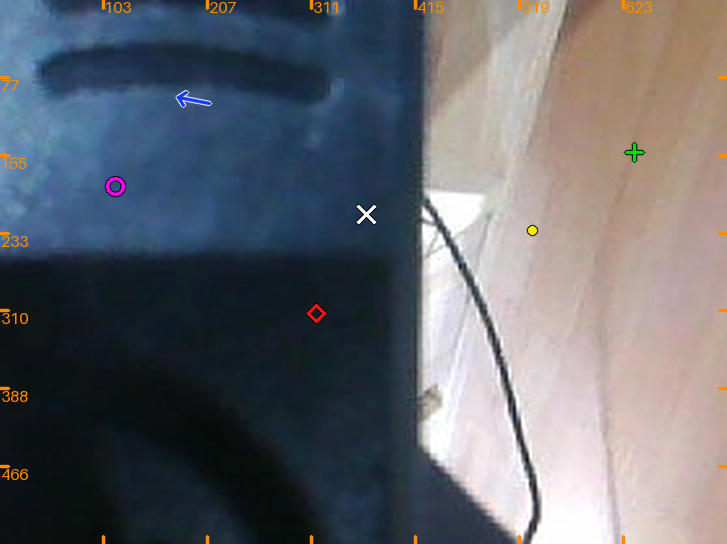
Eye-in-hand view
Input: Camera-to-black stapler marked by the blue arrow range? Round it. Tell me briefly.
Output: Looks like 3 inches.
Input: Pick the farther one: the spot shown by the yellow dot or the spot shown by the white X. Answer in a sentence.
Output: The spot shown by the yellow dot is more distant.
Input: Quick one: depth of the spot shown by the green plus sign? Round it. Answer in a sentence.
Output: The camera is 32 inches from the spot shown by the green plus sign.
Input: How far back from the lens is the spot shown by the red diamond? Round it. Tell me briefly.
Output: Depth: 3 inches.
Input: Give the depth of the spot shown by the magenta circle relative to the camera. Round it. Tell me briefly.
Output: Maybe 3 inches.
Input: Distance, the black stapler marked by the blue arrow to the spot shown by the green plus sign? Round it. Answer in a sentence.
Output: My estimate is 30 inches.
